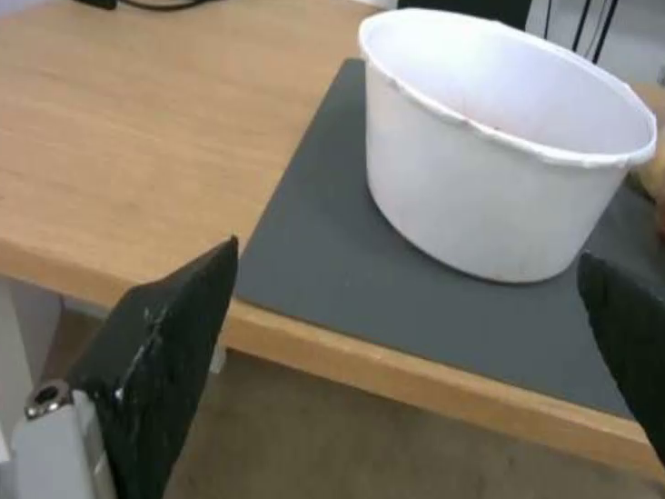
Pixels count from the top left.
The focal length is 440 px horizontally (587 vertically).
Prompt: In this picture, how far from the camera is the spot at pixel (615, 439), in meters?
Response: Estimated at 0.251 m.

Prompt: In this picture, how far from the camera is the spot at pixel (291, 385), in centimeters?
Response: 121.6 cm, roughly.

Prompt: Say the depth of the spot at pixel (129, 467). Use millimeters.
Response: It's roughly 80 mm from the lens.

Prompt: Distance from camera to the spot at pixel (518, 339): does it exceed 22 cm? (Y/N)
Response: Y

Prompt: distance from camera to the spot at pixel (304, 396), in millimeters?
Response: Maybe 1194 mm.

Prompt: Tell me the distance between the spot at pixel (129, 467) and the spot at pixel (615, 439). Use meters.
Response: Approximately 0.276 m.

